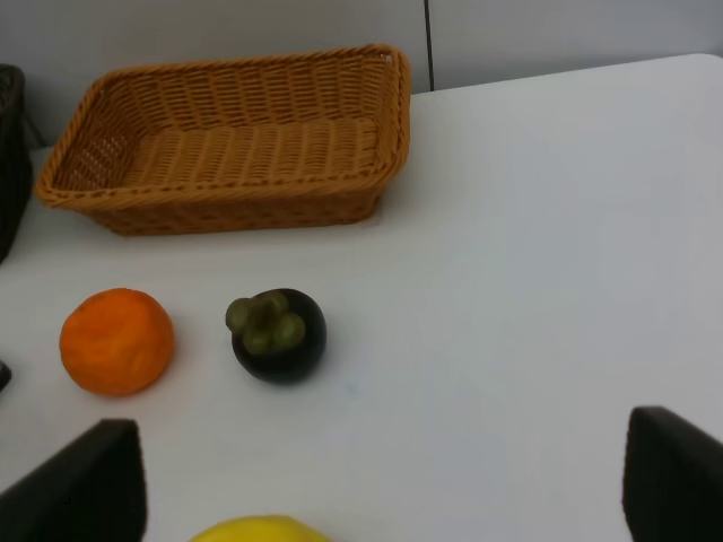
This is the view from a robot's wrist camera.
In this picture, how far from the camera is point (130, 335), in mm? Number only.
441

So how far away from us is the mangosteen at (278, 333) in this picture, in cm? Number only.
42.1

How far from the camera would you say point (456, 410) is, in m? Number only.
0.426

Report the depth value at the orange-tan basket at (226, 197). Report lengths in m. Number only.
0.501

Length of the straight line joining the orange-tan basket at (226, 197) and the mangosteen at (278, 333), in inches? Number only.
5.1

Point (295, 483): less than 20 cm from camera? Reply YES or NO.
NO

